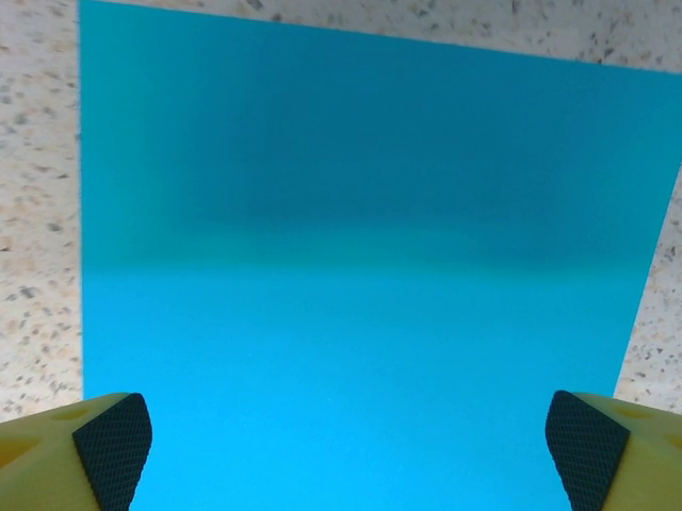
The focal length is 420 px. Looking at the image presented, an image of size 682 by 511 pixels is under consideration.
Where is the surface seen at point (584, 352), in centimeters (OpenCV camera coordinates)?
(8.4, 3.2, 14.3)

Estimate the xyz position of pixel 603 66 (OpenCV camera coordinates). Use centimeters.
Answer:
(7.8, -5.8, 12.4)

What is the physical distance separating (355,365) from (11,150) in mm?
135

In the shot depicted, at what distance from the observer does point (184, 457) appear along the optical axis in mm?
156

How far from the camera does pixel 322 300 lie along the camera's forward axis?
142 millimetres

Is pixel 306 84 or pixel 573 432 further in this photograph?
pixel 306 84

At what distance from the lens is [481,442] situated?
0.497 ft

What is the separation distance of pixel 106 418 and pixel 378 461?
0.106m

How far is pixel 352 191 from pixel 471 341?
0.066 m

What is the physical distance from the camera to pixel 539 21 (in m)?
0.122

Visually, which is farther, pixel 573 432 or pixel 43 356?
pixel 43 356

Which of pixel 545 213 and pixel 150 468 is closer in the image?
pixel 545 213

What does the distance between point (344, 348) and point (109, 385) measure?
0.088 m

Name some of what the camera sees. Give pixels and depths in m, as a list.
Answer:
- sheet [352, 266]: 0.139 m

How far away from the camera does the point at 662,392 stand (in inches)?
5.72

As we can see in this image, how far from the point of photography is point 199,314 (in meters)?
0.144

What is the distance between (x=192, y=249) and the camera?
0.457 feet

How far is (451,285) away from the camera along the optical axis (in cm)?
13.9
